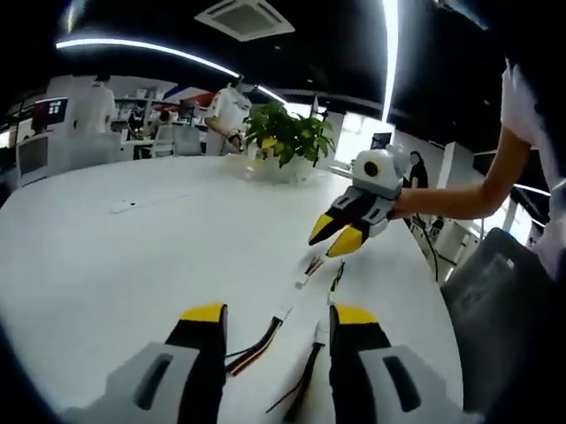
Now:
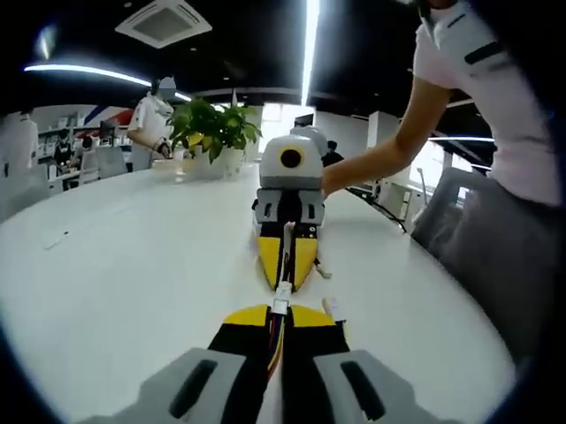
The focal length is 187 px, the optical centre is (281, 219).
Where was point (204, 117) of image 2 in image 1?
[280, 122]
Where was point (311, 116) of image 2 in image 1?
[389, 134]
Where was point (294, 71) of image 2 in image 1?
[377, 85]
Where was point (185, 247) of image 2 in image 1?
[235, 243]
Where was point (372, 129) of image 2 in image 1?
[447, 160]
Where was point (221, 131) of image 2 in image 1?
[296, 137]
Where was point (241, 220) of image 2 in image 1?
[291, 231]
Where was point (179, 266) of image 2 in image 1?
[225, 257]
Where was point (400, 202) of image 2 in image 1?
[458, 244]
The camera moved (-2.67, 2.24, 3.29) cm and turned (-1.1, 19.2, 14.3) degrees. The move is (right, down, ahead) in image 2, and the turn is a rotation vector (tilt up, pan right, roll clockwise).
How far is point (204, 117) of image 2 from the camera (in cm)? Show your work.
In image 1: (280, 122)
Lens distortion: too large to triangulate
Depth by eye: about 52.4 cm
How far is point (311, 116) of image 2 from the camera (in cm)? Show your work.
In image 1: (389, 134)
Lens distortion: too large to triangulate
Depth by eye: about 265.2 cm
